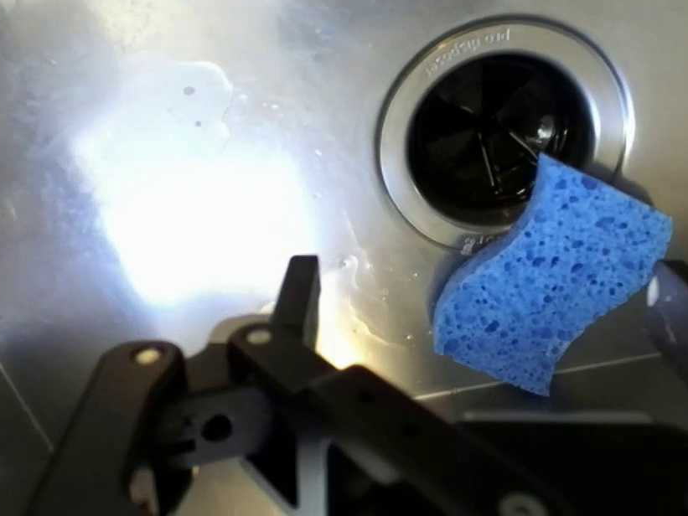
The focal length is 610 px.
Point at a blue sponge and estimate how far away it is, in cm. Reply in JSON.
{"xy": [568, 265], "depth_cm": 29.3}
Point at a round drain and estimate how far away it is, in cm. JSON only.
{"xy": [505, 95], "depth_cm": 31.0}
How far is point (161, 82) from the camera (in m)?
0.268
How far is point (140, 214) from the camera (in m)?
0.296
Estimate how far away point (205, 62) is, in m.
0.265
